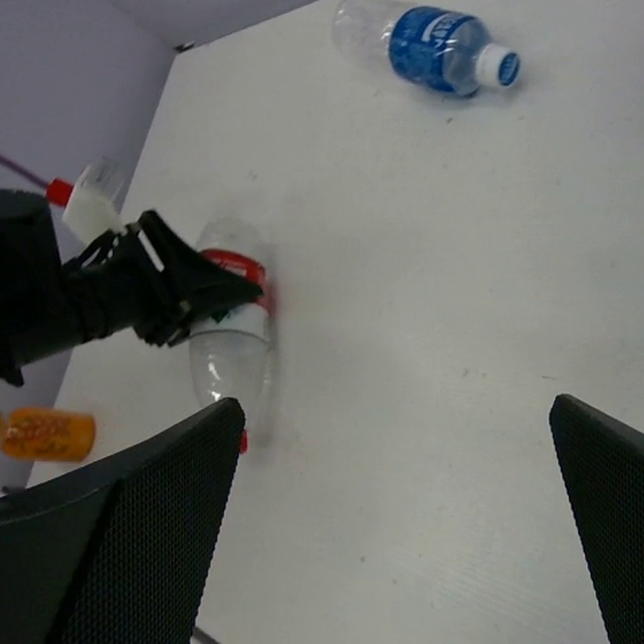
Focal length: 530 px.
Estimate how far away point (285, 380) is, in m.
0.49
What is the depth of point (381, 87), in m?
0.54
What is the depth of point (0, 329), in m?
0.35
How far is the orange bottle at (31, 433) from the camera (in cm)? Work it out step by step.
Actual size ≈ 6.0 cm
Edges: (31, 408), (31, 459)
Size in the image = 459 − 408 = 51 px
Depth = focal length × actual size / size in the image = 530 × 6.0 / 51 = 62.4 cm
